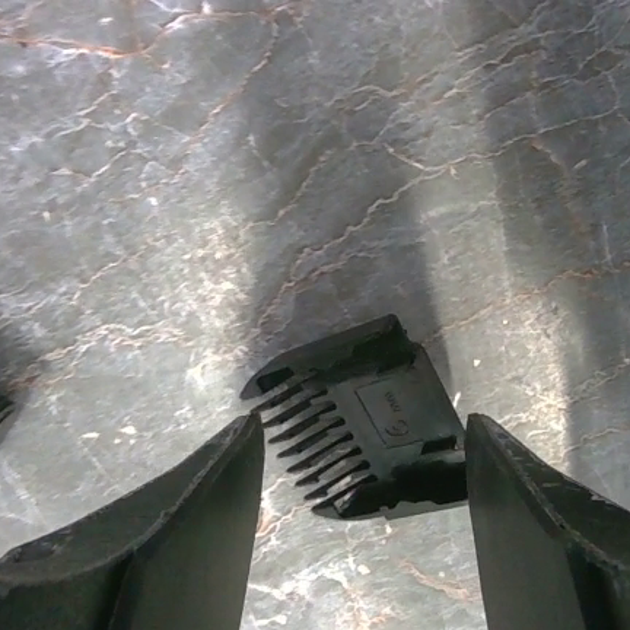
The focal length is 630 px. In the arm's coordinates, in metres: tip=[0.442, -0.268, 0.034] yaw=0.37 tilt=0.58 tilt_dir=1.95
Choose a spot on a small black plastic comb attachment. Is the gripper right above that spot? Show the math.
Small black plastic comb attachment: at (363, 429)
Going straight down, the gripper lands at: (363, 418)
Offset right in the image: about -0.001 m
Offset up in the image: about -0.004 m
Image right, in the arm's axes = (cos(yaw), sin(yaw)) = (cos(0.37), sin(0.37)) = (0.932, 0.362)
Image up, in the arm's axes = (-sin(yaw), cos(yaw)) = (-0.362, 0.932)
Move = offset right * image right + offset up * image up = -0.001 * (0.932, 0.362) + (-0.004) * (-0.362, 0.932) = (0.001, -0.004) m
Target = tip + move = (0.442, -0.268) + (0.001, -0.004) = (0.443, -0.272) m
Distance to move = sqrt(0.001^2 + (-0.004)^2) = 0.004 m
Lined up (within 0.02 m)? 0.004 < 0.02, so yes
